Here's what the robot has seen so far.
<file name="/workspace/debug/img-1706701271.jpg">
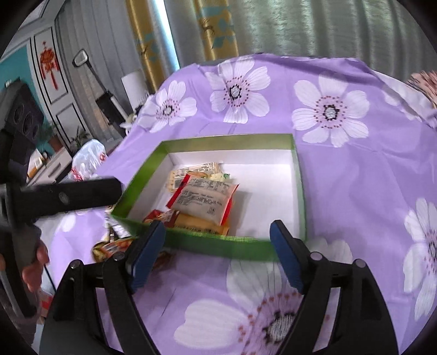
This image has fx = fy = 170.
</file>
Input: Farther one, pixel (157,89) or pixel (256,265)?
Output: pixel (157,89)
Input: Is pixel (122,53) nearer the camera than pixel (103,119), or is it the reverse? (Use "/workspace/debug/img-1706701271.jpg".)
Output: pixel (122,53)
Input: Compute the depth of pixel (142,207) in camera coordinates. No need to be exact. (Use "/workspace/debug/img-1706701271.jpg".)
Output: 29cm
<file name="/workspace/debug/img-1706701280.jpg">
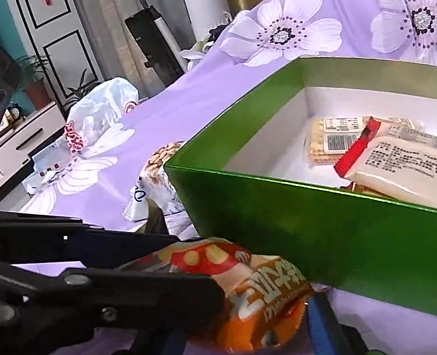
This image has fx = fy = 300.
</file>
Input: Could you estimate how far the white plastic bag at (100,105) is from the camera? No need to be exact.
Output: 77cm
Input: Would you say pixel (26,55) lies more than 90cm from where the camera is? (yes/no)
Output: yes
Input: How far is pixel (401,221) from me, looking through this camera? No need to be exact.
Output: 9cm
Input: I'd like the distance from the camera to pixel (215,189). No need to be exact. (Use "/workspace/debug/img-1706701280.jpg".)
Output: 15cm
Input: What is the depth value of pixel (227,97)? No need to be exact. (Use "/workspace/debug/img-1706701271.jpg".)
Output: 50cm
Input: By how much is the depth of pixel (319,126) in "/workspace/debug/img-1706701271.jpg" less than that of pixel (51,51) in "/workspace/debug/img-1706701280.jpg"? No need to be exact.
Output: 154cm
